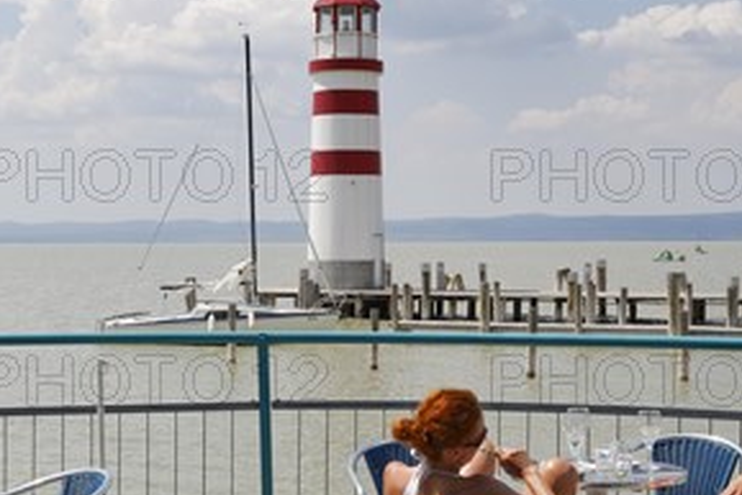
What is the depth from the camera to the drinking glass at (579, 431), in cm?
615.2
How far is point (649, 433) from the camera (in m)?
6.242
